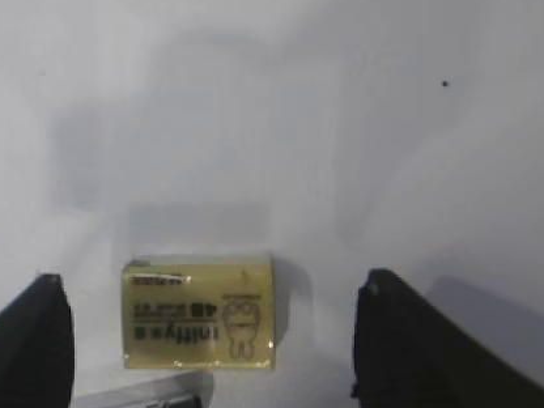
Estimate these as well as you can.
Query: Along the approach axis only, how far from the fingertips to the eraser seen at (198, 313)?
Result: 0.008 metres
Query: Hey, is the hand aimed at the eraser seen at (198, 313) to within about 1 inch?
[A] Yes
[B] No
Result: A
